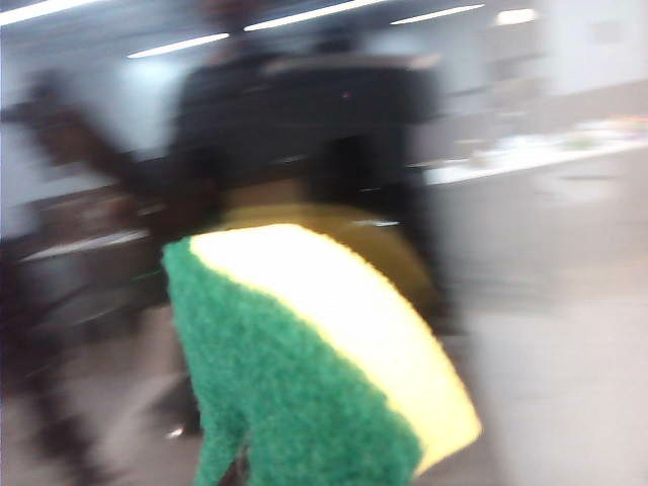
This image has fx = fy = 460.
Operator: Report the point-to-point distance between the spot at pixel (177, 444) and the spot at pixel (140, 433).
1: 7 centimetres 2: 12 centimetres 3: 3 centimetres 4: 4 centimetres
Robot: 2
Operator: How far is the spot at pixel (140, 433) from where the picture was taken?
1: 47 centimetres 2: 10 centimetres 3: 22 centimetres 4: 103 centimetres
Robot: 4
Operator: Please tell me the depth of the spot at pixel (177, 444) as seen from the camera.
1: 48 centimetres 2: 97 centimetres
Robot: 2
